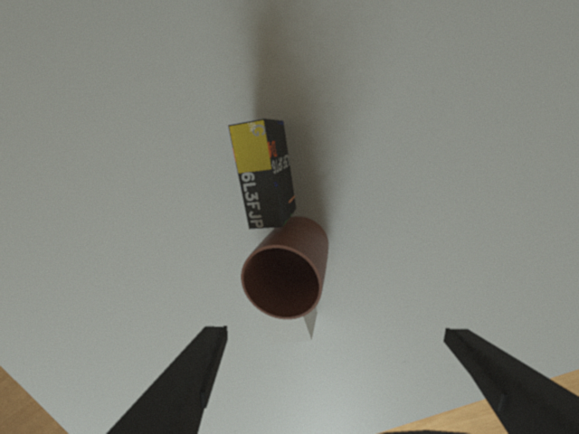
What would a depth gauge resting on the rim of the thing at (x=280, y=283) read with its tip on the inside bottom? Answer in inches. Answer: 2.1 in
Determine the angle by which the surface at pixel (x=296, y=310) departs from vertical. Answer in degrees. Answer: 1°
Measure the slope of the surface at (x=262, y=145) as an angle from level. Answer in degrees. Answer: 2°
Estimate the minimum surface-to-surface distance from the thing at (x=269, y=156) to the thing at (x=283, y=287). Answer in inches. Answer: 0.2 in
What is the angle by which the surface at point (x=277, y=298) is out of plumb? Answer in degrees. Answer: 1°
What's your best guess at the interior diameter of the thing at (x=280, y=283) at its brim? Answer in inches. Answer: 1.8 in
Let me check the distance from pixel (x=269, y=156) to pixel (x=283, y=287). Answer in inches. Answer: 3.6 in
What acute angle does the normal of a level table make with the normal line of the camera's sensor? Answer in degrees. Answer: 22°
